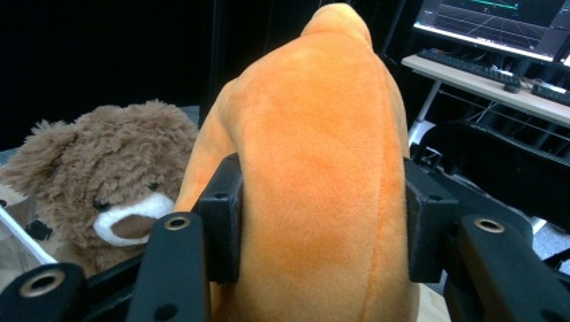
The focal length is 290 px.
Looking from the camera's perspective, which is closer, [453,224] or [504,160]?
[453,224]

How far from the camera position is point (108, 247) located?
0.265m

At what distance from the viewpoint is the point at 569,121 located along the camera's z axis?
3.325 feet

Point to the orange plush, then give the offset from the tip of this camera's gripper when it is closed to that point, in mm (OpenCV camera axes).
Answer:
(316,167), offset (0, -5, -33)

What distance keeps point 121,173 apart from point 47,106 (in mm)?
1275

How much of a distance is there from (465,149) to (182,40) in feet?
4.441

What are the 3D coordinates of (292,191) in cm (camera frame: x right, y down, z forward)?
(0.2, 0.8, 7.7)

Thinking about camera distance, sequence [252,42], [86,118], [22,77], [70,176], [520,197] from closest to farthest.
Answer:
1. [70,176]
2. [86,118]
3. [520,197]
4. [22,77]
5. [252,42]

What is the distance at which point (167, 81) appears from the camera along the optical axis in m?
1.526

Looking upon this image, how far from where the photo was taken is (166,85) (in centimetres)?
153.1

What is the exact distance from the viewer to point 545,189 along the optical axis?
0.612 meters

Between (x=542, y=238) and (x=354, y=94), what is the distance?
204.3cm

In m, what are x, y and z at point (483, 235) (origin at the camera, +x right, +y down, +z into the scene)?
(0.044, 0.016, 0.064)

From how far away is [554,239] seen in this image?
156.5cm

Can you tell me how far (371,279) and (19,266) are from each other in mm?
433

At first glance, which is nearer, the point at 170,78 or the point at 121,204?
the point at 121,204

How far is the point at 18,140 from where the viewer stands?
3.780 ft

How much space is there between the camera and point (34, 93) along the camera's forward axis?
43.73 inches

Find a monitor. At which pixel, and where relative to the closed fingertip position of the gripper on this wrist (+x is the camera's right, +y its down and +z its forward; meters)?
(496, 26), offset (0.961, -0.623, 1.213)
